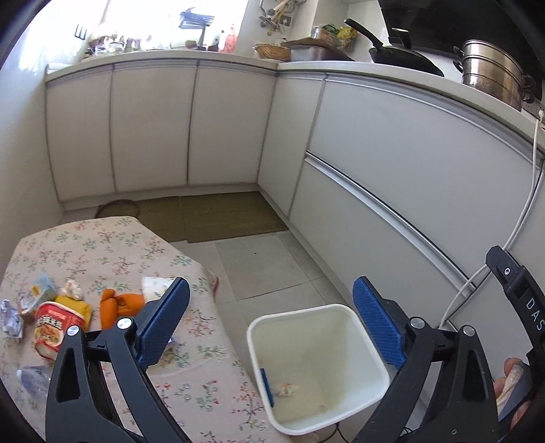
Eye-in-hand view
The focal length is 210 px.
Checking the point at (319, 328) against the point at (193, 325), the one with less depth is the point at (193, 325).
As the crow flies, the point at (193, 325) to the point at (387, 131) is 61.9 cm.
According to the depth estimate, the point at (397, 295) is 47.6 cm from the camera.
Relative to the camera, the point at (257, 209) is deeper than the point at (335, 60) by 47.6 cm.
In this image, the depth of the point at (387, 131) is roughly 45.7 cm.
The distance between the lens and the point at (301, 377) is 43.8 cm.
